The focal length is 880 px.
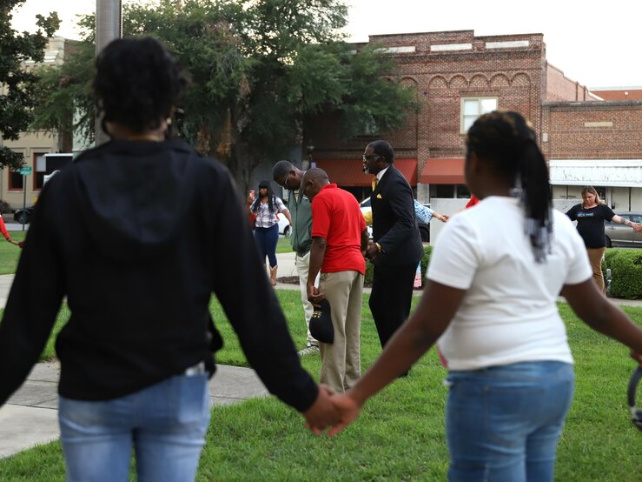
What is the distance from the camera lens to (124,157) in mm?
2412

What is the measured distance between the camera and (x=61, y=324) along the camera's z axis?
420 inches

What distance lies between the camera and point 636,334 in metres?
3.16

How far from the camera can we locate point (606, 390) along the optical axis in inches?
277

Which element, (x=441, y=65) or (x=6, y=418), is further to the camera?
(x=441, y=65)

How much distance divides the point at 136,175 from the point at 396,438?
360 cm

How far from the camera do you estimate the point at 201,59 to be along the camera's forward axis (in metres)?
39.9

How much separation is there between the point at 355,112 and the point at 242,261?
40.7 m

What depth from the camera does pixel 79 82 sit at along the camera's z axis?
4271cm

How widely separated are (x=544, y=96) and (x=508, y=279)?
41899mm

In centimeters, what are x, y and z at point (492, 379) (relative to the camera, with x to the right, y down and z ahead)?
(51, 41, 260)

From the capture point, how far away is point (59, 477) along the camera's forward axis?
15.6 feet

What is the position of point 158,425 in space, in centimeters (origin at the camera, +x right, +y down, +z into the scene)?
(-44, 50, 240)

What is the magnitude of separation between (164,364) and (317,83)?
126 feet

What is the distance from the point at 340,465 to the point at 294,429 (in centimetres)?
82

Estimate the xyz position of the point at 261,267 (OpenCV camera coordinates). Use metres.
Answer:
(-0.18, 0.08, 2.61)

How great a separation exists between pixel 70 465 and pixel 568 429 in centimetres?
425

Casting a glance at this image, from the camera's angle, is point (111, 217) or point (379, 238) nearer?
point (111, 217)

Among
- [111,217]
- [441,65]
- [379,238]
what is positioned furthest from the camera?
[441,65]

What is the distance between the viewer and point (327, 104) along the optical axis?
44.6 m

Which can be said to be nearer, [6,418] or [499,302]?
[499,302]

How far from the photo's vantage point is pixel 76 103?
42.3 meters

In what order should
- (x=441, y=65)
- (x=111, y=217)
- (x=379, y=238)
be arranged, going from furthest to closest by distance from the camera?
(x=441, y=65) > (x=379, y=238) > (x=111, y=217)
